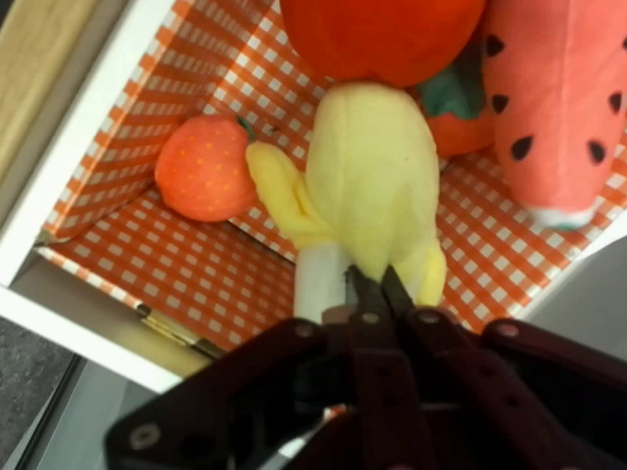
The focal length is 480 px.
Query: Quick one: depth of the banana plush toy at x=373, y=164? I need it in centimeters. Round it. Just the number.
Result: 17
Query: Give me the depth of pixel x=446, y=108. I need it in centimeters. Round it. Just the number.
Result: 23
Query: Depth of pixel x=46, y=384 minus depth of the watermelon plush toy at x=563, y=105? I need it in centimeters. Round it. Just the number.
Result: 100
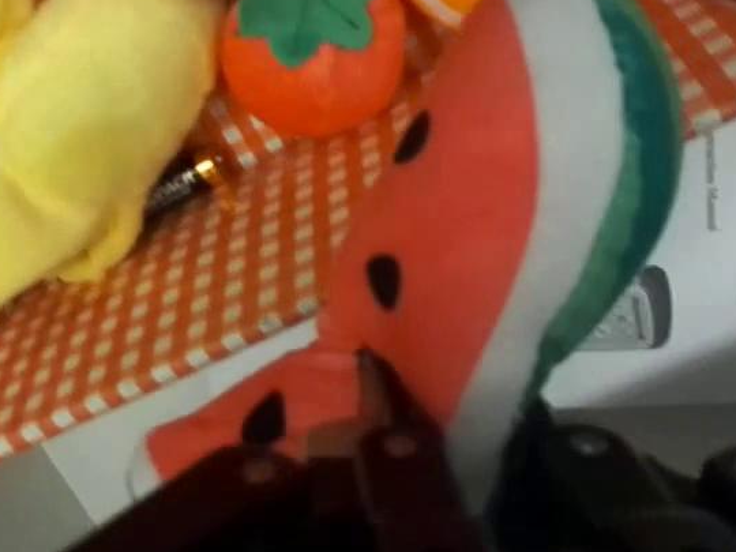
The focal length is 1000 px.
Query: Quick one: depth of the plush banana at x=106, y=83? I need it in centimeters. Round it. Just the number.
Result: 27
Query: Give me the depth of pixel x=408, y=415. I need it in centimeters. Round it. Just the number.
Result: 14
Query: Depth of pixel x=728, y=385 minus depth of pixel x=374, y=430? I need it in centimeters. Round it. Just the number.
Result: 21
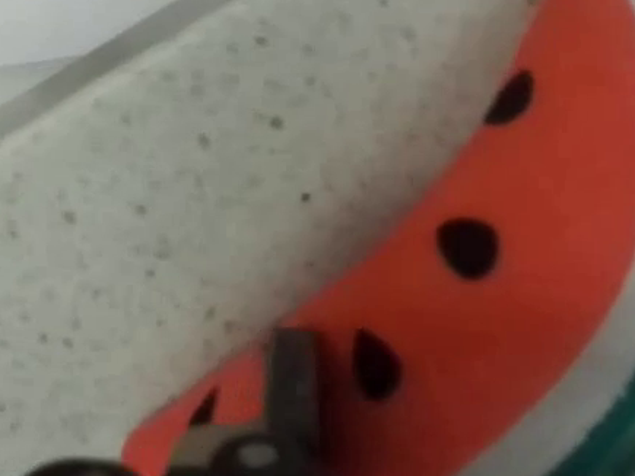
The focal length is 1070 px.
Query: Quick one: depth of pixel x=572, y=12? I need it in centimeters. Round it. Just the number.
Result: 15
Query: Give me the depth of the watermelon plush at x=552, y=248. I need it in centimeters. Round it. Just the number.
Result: 14
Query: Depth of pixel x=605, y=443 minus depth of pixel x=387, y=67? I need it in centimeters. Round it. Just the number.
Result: -3
